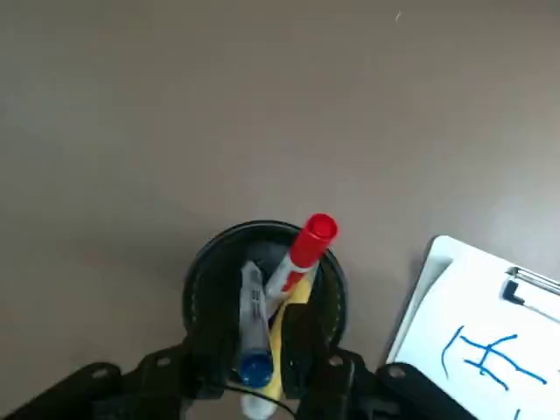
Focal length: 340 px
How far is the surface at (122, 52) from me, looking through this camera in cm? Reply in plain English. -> From where the picture was taken, the surface at (122, 52) is about 29 cm away.
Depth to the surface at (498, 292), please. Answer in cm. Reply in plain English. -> The camera sees the surface at (498, 292) at a depth of 27 cm.
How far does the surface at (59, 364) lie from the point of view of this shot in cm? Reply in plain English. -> Relative to the camera, the surface at (59, 364) sits at a depth of 28 cm.
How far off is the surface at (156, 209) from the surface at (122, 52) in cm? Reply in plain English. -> Going straight from the surface at (122, 52) to the surface at (156, 209) covers 14 cm.
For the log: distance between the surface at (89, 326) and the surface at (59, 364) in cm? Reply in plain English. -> The Euclidean distance from the surface at (89, 326) to the surface at (59, 364) measures 4 cm.
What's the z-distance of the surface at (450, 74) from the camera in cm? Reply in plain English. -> Seen from the camera, the surface at (450, 74) lies at a depth of 28 cm.
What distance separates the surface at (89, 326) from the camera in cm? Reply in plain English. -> The surface at (89, 326) lies at roughly 28 cm from the camera.
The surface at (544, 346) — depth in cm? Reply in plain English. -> The camera sees the surface at (544, 346) at a depth of 27 cm.
